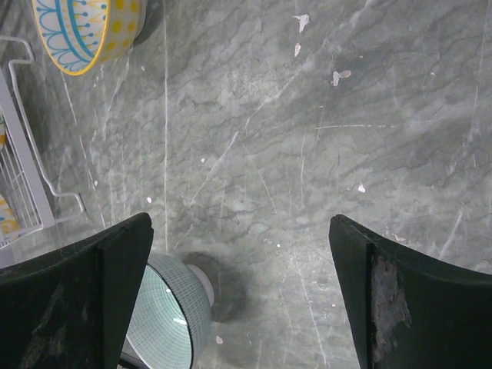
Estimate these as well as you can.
1. Find the yellow bowl and give the pixel. Don't guess: give "None" if it isn't shown.
[84, 31]
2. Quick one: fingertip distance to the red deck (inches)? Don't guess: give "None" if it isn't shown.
None
